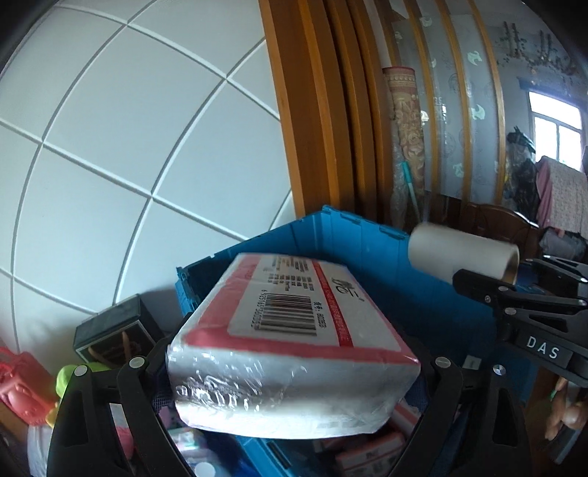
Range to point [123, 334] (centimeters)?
46.2 centimeters.
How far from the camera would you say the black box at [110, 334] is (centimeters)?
44.1 centimeters.
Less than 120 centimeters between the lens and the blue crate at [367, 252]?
Yes.
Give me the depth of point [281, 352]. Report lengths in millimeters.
67 millimeters.
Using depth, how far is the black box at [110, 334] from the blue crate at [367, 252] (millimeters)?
704 millimeters.
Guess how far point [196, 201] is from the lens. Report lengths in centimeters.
62.1 centimeters.
